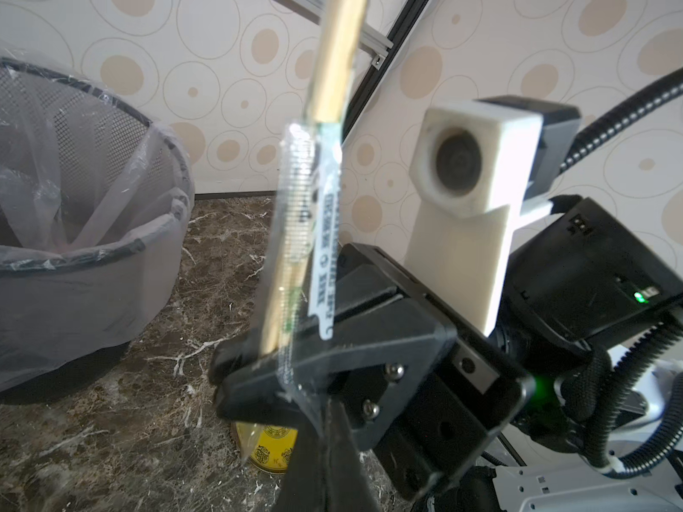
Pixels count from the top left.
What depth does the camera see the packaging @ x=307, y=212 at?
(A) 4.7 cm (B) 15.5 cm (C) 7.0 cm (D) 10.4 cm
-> (C)
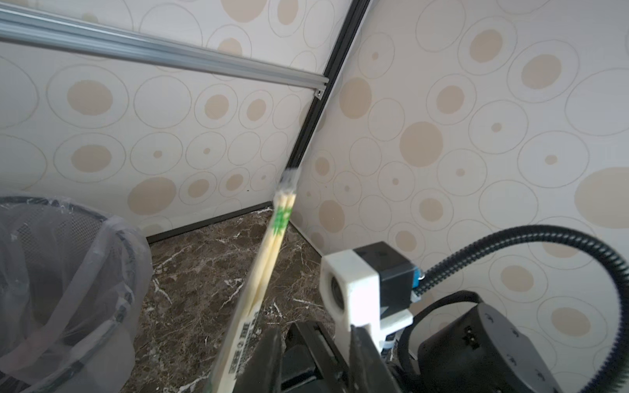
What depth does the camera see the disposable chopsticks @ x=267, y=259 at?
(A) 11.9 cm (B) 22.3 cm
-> (A)
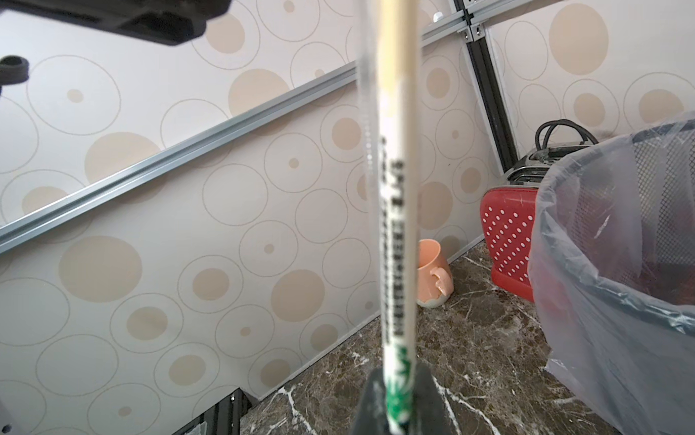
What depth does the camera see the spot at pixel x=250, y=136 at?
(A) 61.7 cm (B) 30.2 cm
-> (A)
